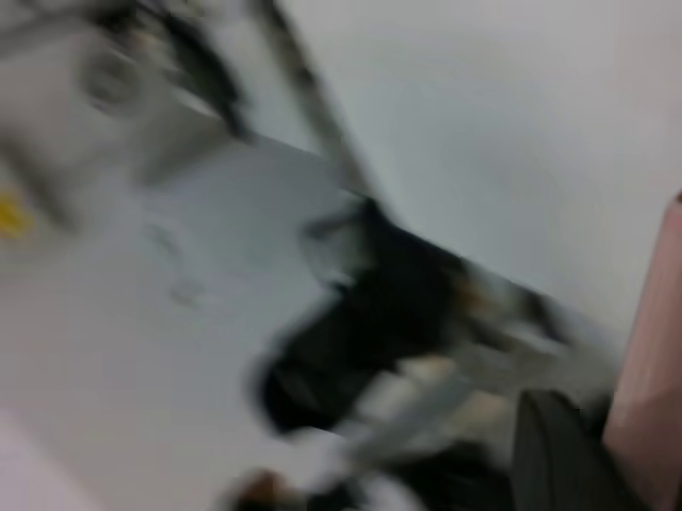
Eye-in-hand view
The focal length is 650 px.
- Camera-wise, the spot at pixel 218,56 or the spot at pixel 243,21, which is closer?
- The spot at pixel 243,21
- Is the gap between the camera and the spot at pixel 103,312 smaller than 2 meters?
- No
- How much distance separates the camera from the spot at pixel 269,213?
- Approx. 3.14 meters
- Depth estimate for the spot at pixel 570,168, please.
- Approx. 0.45 meters
- Range to the spot at pixel 48,426?
- Approx. 2.94 meters
- If you measured straight from the spot at pixel 570,168 to the spot at pixel 308,352 with a ruler, what would you get?
- Approx. 2.19 meters
